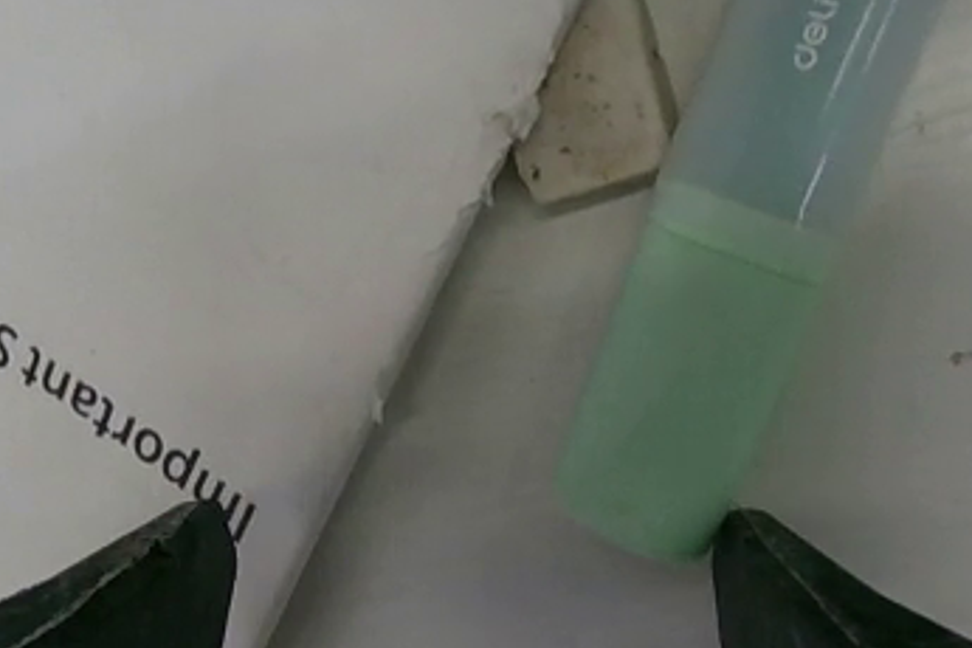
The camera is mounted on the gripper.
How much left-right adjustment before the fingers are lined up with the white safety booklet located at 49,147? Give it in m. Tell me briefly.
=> 0.072m to the left.
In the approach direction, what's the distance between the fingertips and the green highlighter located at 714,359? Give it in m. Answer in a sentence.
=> I'd say 0.008m.
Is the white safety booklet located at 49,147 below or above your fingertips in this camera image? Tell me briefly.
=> The white safety booklet located at 49,147 appears above the fingertips in the camera image.
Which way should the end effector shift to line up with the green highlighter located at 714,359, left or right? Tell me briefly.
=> Right!
